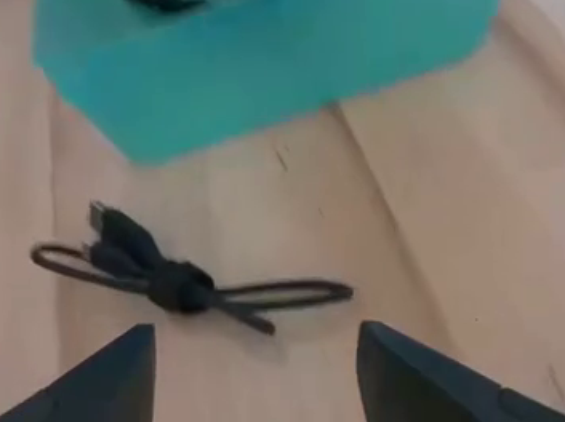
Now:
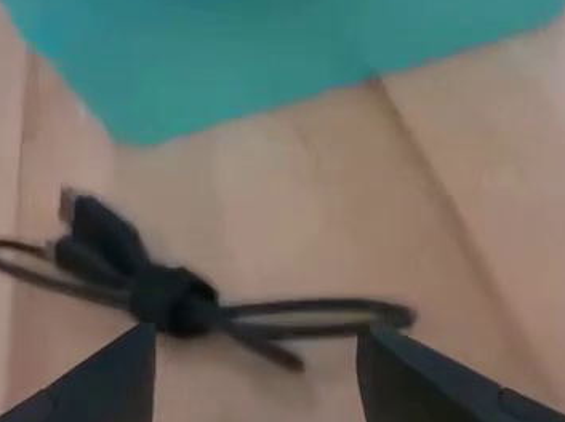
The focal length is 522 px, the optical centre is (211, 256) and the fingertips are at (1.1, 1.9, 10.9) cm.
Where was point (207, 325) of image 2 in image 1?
[205, 304]
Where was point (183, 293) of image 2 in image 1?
[187, 281]
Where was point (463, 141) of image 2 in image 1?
[398, 153]
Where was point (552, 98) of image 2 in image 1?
[469, 116]
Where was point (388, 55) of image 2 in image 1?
[344, 83]
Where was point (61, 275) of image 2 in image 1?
[95, 271]
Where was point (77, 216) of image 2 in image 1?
[105, 225]
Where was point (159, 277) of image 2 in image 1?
[170, 270]
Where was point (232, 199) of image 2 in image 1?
[222, 205]
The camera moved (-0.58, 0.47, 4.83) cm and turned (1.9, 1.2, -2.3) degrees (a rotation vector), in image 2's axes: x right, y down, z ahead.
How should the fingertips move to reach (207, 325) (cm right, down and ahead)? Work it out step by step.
In image 1: (205, 304)
Lens distortion: small
Without the rotation = (205, 304) rotated by (-1.9, -1.2, 2.3) degrees = (192, 321)
Parallax in x = 192 - 207 = -15 px
Pixels from centre = 192 - 211 = -19 px
Depth = (focal length · move right - pixels from centre · move ahead) / parallax = (522 · (-0.58) - (-19) · 4.83) / (-15) = (-302.76 - (-91.77)) / (-15) = -210.99 / (-15) = 14.1 cm
Right of the camera = (x - centre x) · depth / focal length = (207 - 211) · 14.1 / 522 = -0.1 cm
Down from the camera = (y - centre y) · depth / focal length = (325 - 256) · 14.1 / 522 = 1.9 cm
From the fingertips = (right, down, depth) - fingertips = (-0.1, 1.9, 14.1) - (1.1, 1.9, 10.9) = (-1.2, 0.0, 3.2) cm
Would the fingertips close on that exact spot? no
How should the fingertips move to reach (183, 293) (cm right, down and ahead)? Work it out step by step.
In image 1: (187, 281)
Lens distortion: small
Without the rotation = (187, 281) rotated by (-1.9, -1.2, 2.3) degrees = (175, 297)
Parallax in x = 175 - 183 = -8 px, too small to triangulate
Depth by eye ≈ 14.1 cm
Right of the camera = (x - centre x) · depth / focal length = (183 - 211) · 14.1 / 522 = -0.8 cm
Down from the camera = (y - centre y) · depth / focal length = (293 - 256) · 14.1 / 522 = 1.0 cm
From the fingertips = (right, down, depth) - fingertips = (-0.8, 1.0, 14.1) - (1.1, 1.9, 10.9) = (-1.9, -0.9, 3.2) cm
Would the fingertips close on that exact spot? no
